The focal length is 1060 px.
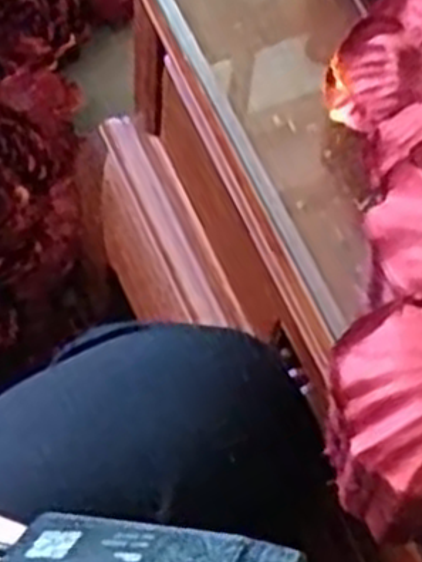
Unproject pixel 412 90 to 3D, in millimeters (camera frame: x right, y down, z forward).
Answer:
(75, -71, 407)

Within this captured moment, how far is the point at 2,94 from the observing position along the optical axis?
0.998m

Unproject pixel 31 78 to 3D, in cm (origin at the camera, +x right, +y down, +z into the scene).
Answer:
(-17.2, -19.3, 100.5)

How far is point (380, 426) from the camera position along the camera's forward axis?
29.8 cm

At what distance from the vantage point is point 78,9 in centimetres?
109.5

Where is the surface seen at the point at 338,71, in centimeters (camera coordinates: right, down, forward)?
(5.0, -8.2, 42.7)

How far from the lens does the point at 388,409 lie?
29.8 centimetres

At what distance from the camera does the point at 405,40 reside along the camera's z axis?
416 millimetres

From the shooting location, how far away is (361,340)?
0.310 m

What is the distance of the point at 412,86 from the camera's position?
408mm

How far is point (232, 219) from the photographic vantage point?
62.1 cm

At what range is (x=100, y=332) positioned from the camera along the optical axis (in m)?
0.502
